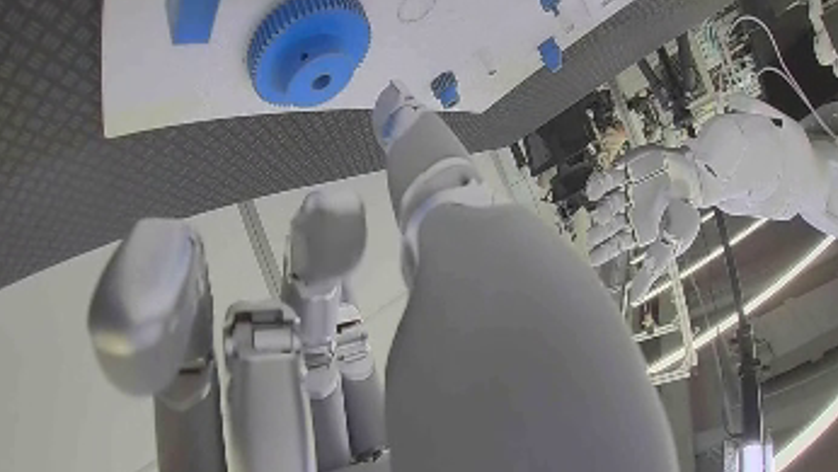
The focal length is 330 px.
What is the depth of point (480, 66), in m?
0.273
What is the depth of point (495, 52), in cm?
25.7
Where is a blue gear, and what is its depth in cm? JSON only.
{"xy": [306, 49], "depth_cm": 12.6}
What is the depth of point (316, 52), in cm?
12.7
